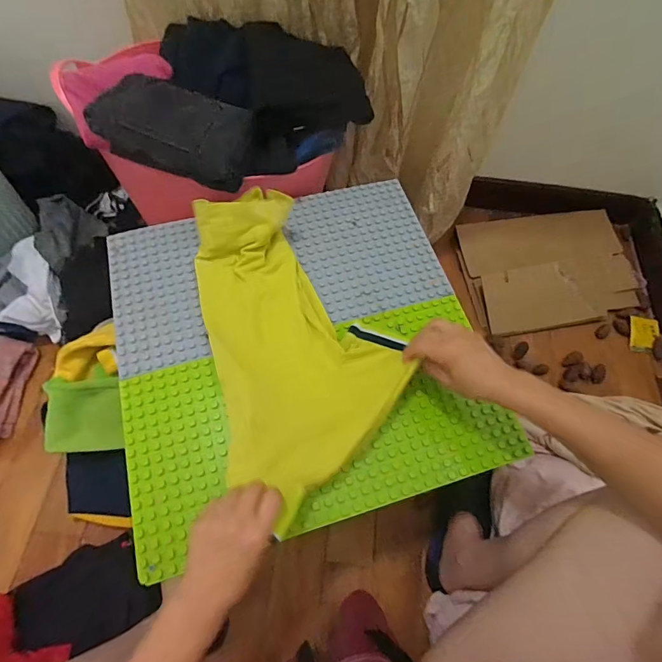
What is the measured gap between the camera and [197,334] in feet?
1.93

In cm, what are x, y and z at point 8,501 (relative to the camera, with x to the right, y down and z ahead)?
(-60.7, 32.1, 76.1)

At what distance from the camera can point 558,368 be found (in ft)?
3.11

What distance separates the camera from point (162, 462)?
1.678 ft

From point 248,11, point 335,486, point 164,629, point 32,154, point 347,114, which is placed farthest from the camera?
point 32,154

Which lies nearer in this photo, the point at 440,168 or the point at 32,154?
the point at 440,168

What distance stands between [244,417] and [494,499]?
490mm

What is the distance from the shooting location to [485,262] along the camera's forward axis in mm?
1099

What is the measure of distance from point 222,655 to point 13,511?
1.545 feet

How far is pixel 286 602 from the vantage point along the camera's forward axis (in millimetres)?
716

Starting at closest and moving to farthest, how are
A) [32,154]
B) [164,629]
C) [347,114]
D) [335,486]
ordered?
[164,629], [335,486], [347,114], [32,154]

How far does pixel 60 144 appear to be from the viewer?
100.2 cm

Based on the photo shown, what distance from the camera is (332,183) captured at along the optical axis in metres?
0.89

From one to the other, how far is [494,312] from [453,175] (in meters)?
0.44

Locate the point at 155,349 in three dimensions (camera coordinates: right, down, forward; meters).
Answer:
(-0.251, 0.026, 0.576)

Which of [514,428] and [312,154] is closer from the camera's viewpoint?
[514,428]

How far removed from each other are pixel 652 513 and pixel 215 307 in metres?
0.55

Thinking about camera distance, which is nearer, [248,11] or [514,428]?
[514,428]

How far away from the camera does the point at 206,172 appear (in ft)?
2.00

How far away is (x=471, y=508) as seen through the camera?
0.78 metres

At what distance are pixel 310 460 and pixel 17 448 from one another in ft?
2.22

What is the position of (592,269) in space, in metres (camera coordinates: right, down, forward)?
(0.641, -0.150, 0.990)

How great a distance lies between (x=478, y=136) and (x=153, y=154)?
1.912 ft
